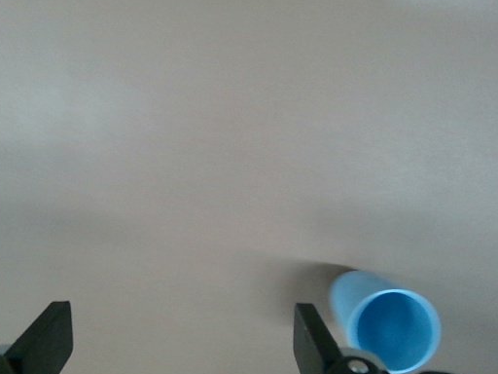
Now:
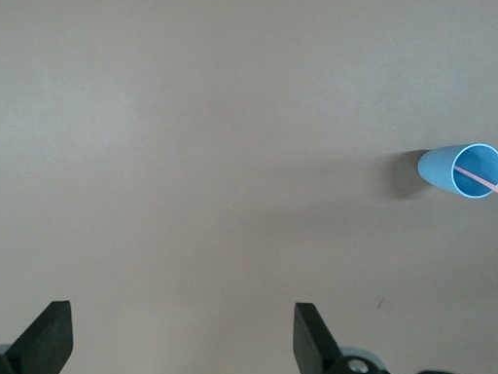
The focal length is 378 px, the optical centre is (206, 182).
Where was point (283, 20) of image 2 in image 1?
[189, 35]
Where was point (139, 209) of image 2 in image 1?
out of view
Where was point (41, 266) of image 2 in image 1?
out of view
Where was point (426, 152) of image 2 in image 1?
[347, 271]
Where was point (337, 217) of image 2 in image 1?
[201, 326]
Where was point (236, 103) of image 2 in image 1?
[98, 131]
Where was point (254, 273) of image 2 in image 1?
[68, 368]
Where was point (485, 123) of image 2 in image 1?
[449, 252]
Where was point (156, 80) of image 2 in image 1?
[1, 72]
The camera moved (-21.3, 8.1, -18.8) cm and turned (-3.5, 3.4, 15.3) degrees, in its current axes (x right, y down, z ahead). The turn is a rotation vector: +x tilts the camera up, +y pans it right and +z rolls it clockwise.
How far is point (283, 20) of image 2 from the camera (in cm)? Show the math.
Match in image 1: (189, 35)
Lens distortion: small
Corrected for the turn = (189, 35) rotated by (3.5, -3.4, -15.3) degrees = (123, 20)
Shift in x = 123 - 283 = -160 px
Pixels from centre = 123 - 206 = -83 px
Depth = (focal length · move right - pixels from centre · move ahead) / shift = (378 · (-21.3) - (-83) · (-18.8)) / (-160) = (-8051.4 - 1560.4) / (-160) = -9611.8 / (-160) = 60.1 cm
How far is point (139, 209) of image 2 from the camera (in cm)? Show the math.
Match in image 1: out of view, so can't triangulate
Depth by eye ≈ 62.5 cm
